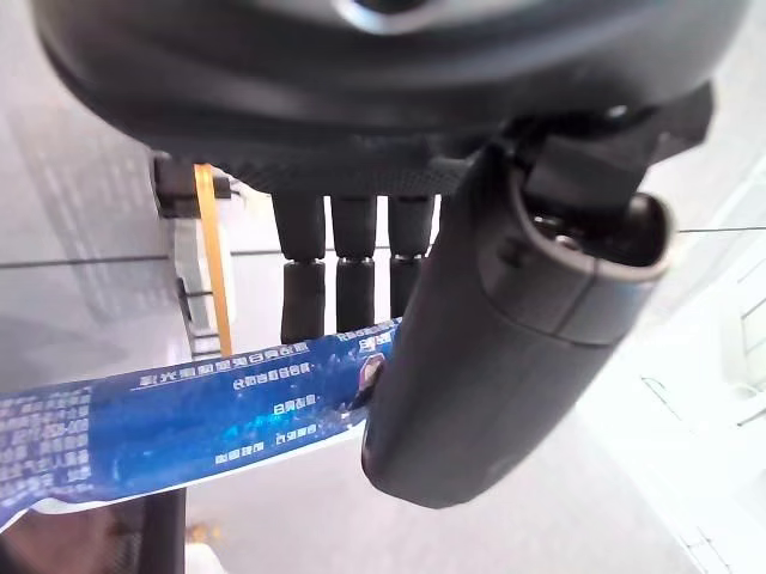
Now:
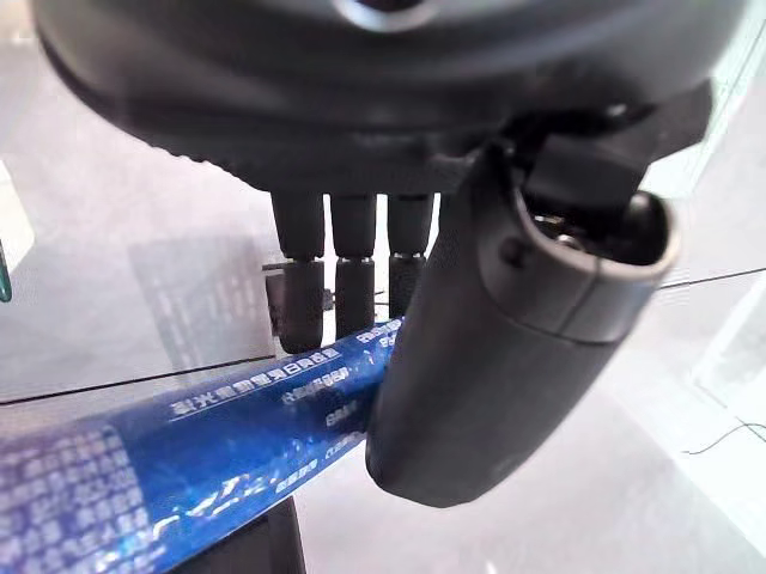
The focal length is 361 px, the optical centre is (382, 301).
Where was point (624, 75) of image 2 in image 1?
on the gripper
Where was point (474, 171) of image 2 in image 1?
on the gripper
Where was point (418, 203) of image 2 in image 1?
on the gripper
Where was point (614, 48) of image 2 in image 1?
on the gripper
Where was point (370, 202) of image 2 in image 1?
on the gripper
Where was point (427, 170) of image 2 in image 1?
on the gripper
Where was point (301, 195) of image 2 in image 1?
on the gripper
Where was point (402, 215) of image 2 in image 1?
on the gripper
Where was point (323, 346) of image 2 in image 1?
moved
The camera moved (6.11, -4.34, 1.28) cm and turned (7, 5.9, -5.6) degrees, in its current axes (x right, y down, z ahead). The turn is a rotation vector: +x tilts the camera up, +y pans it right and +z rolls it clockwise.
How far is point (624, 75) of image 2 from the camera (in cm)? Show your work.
Same point in image 1: it moves with the camera, so can't triangulate
Estimated depth ≈ 4.6 cm
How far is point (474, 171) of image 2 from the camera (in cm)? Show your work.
Same point in image 1: it moves with the camera, so can't triangulate
Estimated depth ≈ 6.8 cm
